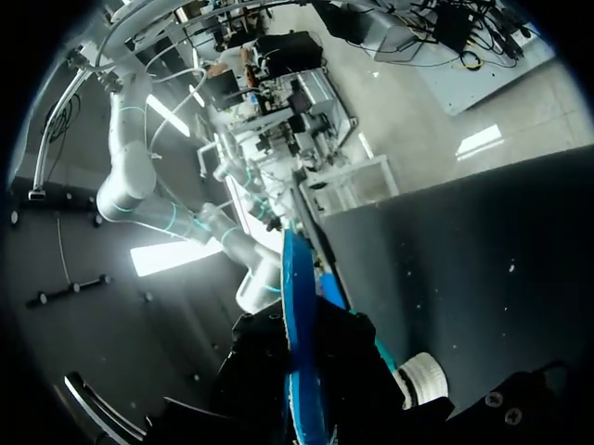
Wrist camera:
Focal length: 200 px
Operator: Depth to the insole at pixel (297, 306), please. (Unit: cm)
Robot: 8.6 centimetres
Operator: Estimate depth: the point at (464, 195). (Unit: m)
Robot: 0.081 metres
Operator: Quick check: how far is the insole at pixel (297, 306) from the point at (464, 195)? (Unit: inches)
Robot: 4.2 inches
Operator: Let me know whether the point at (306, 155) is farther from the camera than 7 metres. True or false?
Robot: False
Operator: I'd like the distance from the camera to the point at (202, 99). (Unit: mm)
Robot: 4306 millimetres
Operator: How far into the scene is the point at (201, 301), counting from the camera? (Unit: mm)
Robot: 3105 millimetres
